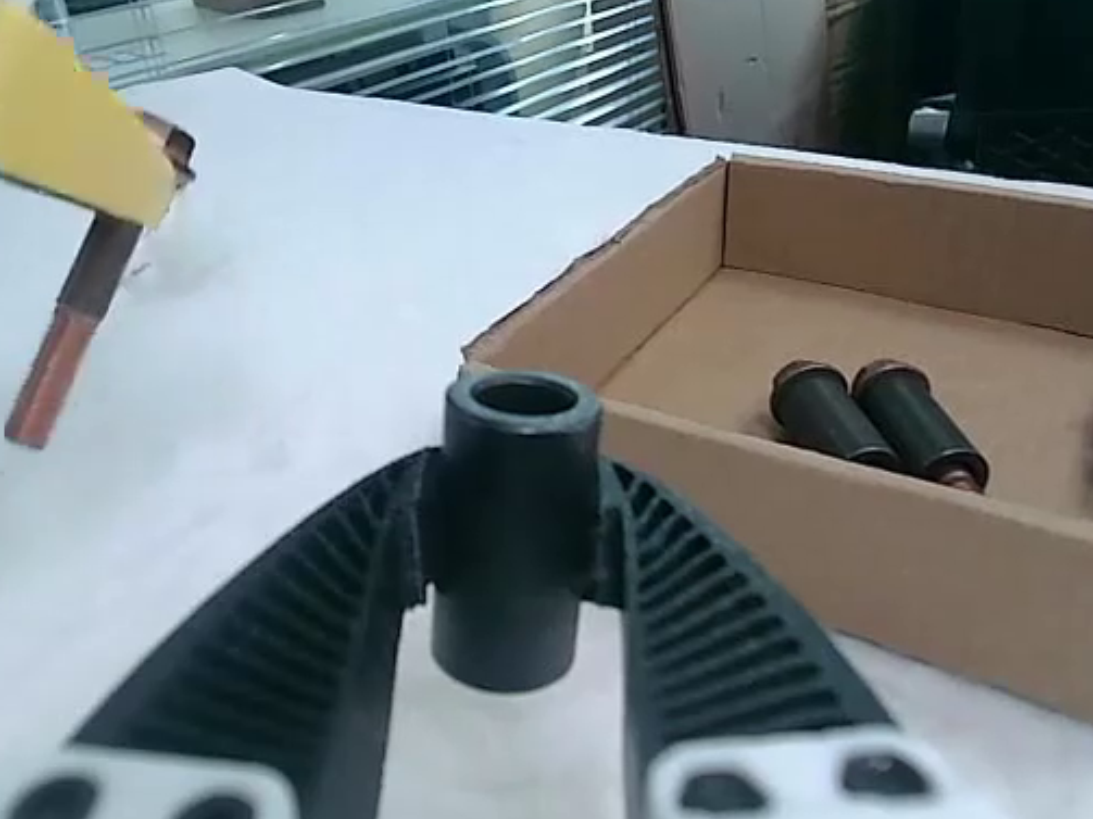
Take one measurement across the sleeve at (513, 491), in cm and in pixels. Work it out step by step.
Real size ≈ 4.0 cm
Edges: (513, 372), (513, 691)
Size in the image = 691 - 372 = 319 px
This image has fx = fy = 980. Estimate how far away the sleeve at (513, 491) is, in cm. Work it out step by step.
Distance = focal length · real size / size in the image = 980 · 4.0 / 319 = 12.3 cm
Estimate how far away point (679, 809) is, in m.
0.073
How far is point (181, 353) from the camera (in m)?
0.330
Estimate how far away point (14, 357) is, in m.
0.337
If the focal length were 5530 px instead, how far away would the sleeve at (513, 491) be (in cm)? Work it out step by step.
Distance = focal length · real size / size in the image = 5530 · 4.0 / 319 = 69.3 cm
